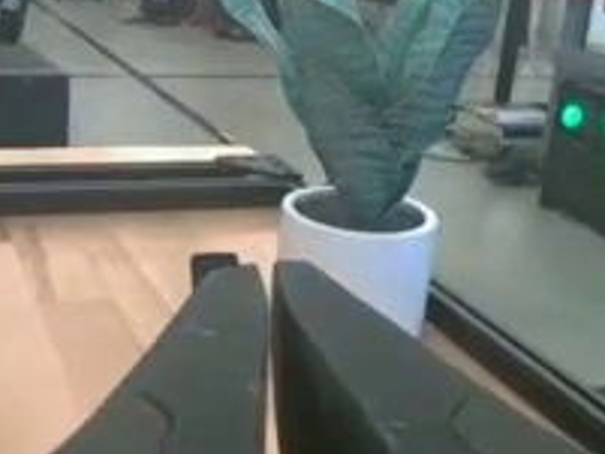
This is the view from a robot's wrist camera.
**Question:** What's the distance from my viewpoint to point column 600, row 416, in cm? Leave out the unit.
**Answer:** 52.2

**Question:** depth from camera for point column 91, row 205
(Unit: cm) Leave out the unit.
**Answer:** 78.8

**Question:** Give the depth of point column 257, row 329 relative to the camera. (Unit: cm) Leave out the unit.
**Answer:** 9.0

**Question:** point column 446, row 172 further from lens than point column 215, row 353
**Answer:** yes

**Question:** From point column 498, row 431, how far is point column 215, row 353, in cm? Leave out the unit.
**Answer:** 2.4

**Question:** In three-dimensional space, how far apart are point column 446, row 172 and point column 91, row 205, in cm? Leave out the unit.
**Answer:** 334.3

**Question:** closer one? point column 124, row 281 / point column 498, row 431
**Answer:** point column 498, row 431

